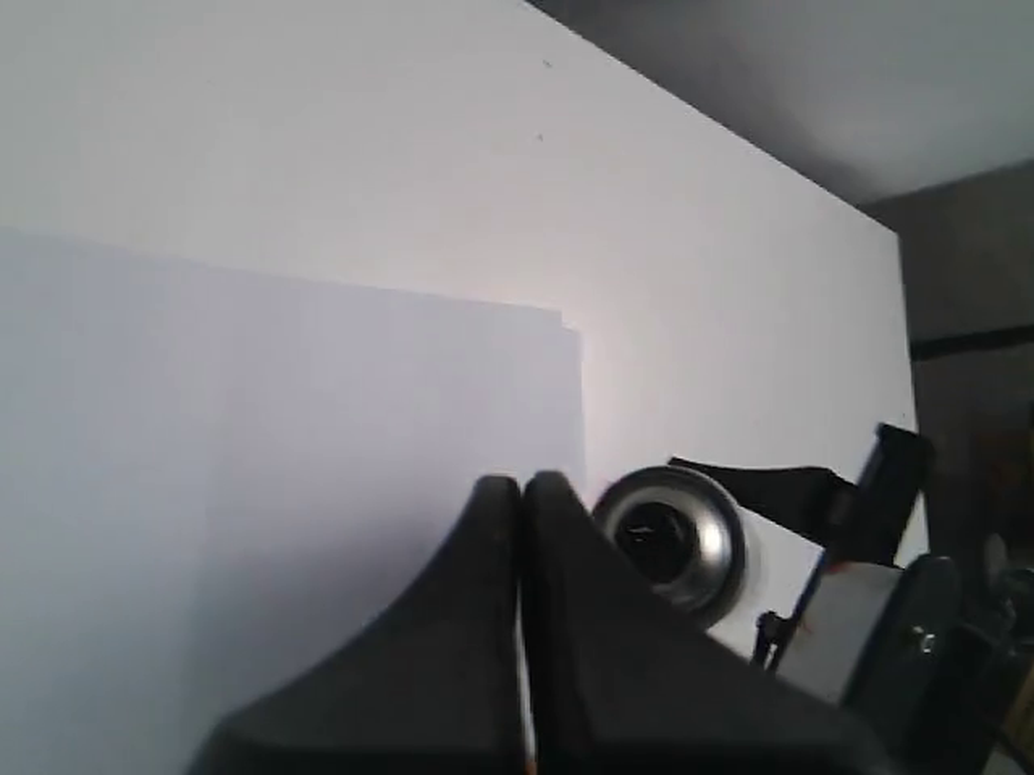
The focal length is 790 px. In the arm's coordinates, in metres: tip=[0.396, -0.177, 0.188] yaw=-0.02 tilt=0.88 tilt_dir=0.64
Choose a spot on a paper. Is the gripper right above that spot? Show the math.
Paper: at (243, 452)
Where the gripper would land: (82, 504)
Offset right in the image ≈ 0.057 m
Offset up in the image ≈ 0.017 m
Image right, in the arm's axes = (cos(yaw), sin(yaw)) = (cos(-0.02), sin(-0.02)) = (1.000, -0.020)
Image up, in the arm's axes = (-sin(yaw), cos(yaw)) = (0.020, 1.000)
Move = offset right × image right + offset up × image up = 0.057 × (1.000, -0.020) + 0.017 × (0.020, 1.000) = (0.057, 0.016) m
Goal = tip + move = (0.396, -0.177) + (0.057, 0.016) = (0.453, -0.161) m
Distance to move = √(0.057² + 0.016²) = 0.059 m
Lined up (within 0.02 m)? 0.059 ≥ 0.02, so no
